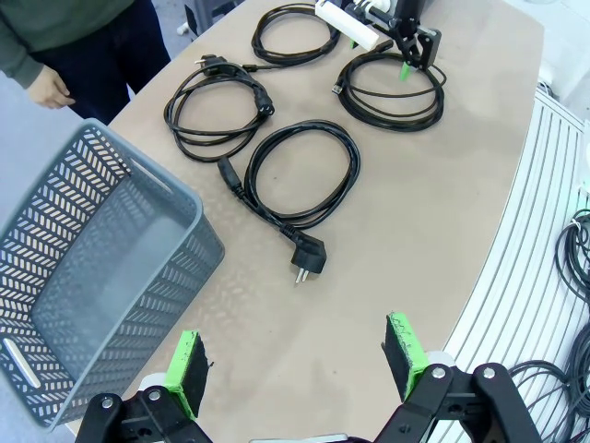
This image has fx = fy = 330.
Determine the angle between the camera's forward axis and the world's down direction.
20 degrees
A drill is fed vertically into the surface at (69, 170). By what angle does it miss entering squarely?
87 degrees
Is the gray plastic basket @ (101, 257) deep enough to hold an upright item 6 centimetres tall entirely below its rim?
yep
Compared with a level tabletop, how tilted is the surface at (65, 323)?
2 degrees
